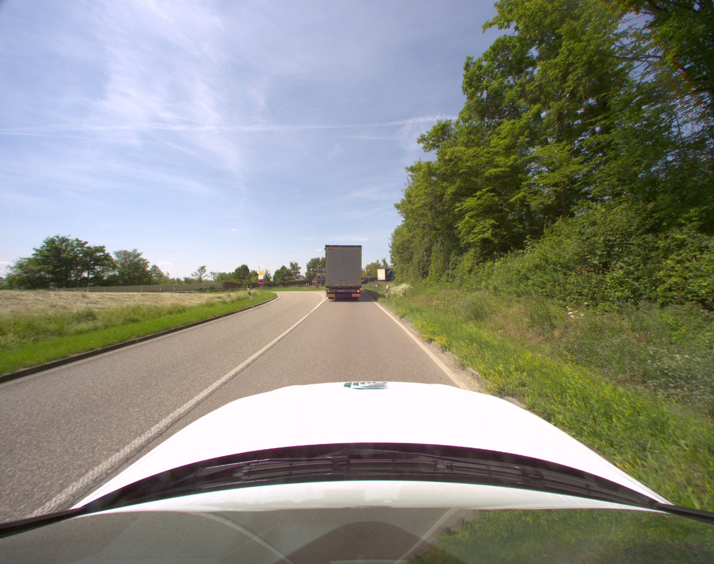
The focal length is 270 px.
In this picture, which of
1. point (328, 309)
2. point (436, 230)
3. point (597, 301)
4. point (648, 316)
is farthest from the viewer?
point (436, 230)

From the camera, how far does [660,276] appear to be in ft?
16.5

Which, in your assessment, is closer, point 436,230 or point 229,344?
point 229,344

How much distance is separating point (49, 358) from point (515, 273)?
40.3ft

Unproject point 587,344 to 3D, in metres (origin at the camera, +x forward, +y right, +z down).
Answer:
(4.91, 4.15, 1.16)

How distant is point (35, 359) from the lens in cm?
510

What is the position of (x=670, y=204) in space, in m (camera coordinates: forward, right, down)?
(5.71, 6.59, -1.60)

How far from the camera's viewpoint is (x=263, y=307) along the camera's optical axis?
16.2 m

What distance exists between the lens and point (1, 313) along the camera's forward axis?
845cm

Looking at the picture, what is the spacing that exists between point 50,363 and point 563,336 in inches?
393

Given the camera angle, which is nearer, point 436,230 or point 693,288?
point 693,288

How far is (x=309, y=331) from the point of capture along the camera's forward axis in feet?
26.6

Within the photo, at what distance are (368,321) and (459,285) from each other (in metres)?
6.88

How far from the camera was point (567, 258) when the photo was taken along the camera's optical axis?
7248mm

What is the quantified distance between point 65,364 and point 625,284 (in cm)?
1150

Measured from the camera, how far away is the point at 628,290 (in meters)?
5.51

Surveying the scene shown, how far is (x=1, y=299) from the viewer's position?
32.4ft

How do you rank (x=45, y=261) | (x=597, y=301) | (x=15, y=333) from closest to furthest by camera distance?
(x=597, y=301), (x=15, y=333), (x=45, y=261)

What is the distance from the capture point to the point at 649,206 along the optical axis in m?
5.70

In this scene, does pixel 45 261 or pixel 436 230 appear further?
pixel 45 261

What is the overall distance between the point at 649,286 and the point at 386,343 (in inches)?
208

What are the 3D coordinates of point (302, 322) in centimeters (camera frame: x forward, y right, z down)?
(982, -217, 154)

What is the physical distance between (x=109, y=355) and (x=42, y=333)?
3521 millimetres
